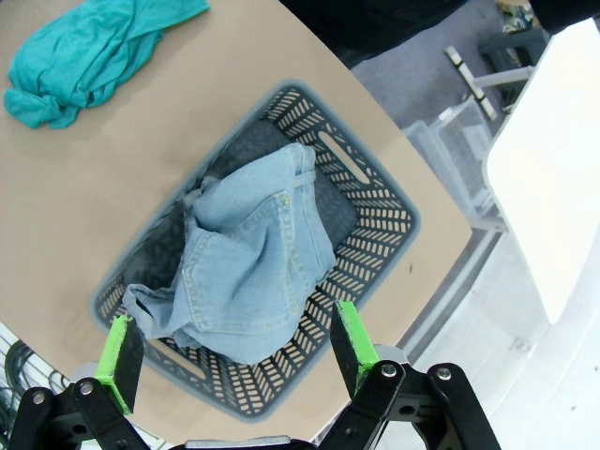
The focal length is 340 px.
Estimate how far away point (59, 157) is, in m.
0.34
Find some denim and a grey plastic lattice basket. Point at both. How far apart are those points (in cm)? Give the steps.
Denim: at (259, 252), depth ≈ 30.7 cm
Grey plastic lattice basket: at (369, 219), depth ≈ 44.3 cm
Offset across the image ≈ 13.4 cm
Depth offset = 44.3 - 30.7 = 13.6 cm
Distance = √(offset across the image² + depth offset²) = √(13.4² + 13.6²) = 19.1 cm
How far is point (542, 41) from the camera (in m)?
1.23
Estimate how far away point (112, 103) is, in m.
0.35
